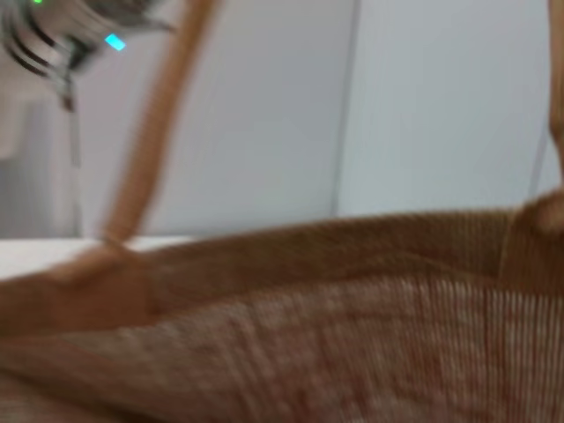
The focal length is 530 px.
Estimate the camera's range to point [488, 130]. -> 0.513 meters
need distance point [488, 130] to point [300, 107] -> 0.327 meters
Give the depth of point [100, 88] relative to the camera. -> 0.676 meters
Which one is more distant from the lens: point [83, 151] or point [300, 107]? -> point [300, 107]
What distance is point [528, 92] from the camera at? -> 0.464 meters
